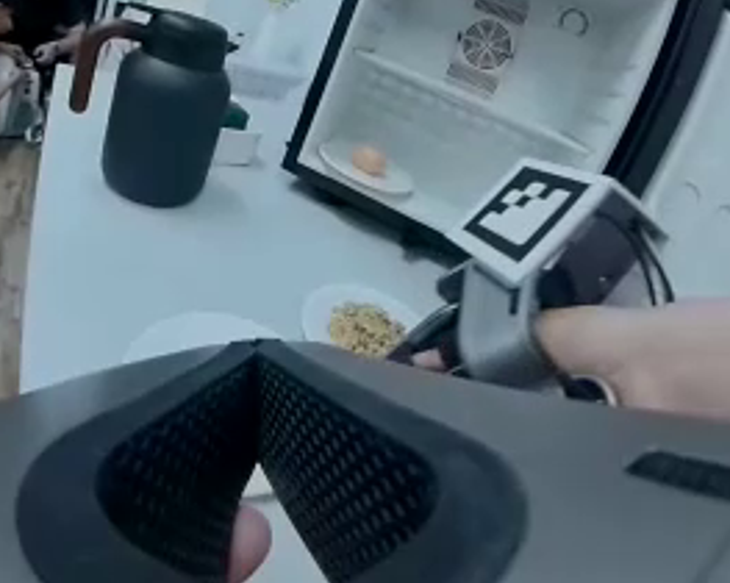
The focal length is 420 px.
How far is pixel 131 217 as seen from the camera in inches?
16.02

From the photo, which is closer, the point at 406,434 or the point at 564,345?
the point at 406,434

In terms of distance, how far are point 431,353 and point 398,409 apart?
5.22 inches

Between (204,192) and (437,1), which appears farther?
(437,1)

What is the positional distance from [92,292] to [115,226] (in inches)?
4.03

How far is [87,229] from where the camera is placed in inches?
14.10

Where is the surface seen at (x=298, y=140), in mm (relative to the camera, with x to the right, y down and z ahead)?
(-91, -215, 576)

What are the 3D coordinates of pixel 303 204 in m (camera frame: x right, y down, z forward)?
(-0.088, -0.127, 0.616)

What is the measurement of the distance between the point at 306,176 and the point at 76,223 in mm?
341

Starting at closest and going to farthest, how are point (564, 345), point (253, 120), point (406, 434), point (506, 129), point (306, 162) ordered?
point (406, 434), point (564, 345), point (306, 162), point (506, 129), point (253, 120)

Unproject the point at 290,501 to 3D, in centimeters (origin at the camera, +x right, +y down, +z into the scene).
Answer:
(-1.7, 5.5, 11.0)

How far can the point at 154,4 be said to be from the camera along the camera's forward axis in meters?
1.153

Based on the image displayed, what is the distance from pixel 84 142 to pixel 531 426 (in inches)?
23.48

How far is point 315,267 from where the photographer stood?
503mm

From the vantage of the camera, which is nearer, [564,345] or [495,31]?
[564,345]

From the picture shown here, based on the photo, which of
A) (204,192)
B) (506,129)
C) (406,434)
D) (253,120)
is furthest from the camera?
(253,120)

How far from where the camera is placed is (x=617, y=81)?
0.518 metres

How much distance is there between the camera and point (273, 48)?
1519 mm

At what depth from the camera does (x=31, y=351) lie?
248mm

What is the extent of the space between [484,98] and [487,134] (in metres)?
0.064

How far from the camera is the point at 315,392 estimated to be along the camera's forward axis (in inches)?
3.75

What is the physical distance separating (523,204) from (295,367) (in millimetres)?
156

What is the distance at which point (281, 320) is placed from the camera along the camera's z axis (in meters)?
0.407
